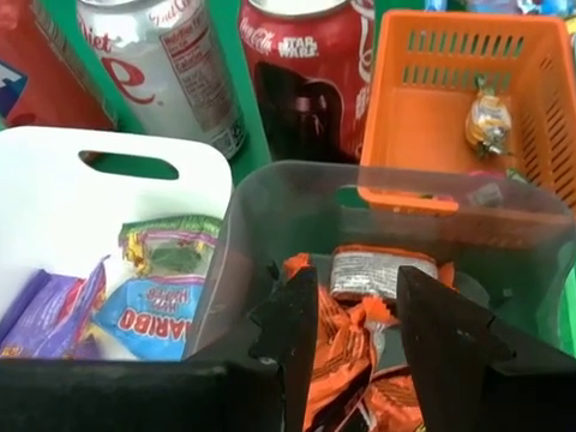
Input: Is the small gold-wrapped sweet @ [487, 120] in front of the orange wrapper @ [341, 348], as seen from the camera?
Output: No
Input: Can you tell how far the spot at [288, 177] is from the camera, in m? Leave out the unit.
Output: 0.173
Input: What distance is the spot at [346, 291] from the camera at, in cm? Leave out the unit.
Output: 19.3
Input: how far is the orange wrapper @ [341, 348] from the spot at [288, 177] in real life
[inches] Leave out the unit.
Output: 3.1
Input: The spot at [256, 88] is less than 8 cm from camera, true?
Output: No
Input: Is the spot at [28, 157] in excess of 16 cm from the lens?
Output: Yes
